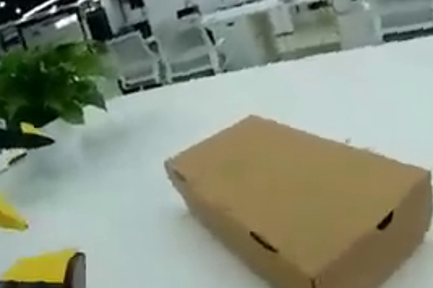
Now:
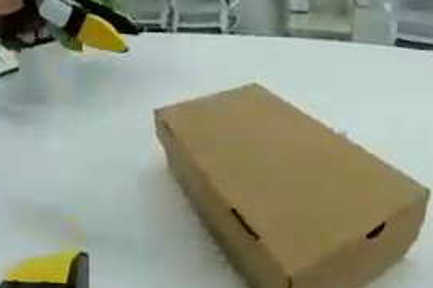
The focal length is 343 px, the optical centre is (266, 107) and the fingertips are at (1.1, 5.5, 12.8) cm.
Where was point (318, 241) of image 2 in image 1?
[333, 241]
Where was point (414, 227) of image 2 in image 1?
[425, 209]
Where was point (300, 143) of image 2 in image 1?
[302, 159]
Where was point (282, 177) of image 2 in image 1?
[291, 193]
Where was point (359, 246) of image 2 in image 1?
[372, 238]
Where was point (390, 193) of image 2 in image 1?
[392, 183]
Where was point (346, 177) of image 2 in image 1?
[349, 179]
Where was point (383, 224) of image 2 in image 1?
[391, 213]
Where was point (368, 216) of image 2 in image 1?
[377, 208]
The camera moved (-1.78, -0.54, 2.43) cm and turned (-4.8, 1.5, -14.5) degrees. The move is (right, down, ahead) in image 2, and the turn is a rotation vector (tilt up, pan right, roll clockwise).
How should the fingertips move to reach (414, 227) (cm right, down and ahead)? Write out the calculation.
In image 1: (425, 209)
Lens distortion: too large to triangulate
Estimated depth ≈ 28.3 cm
Right of the camera ≈ 13.7 cm
Down from the camera ≈ 11.1 cm
Offset = (right, down, depth) − fingertips = (13.7, 11.1, 28.3) − (1.1, 5.5, 12.8) = (12.6, 5.6, 15.5) cm
Between the fingers? no
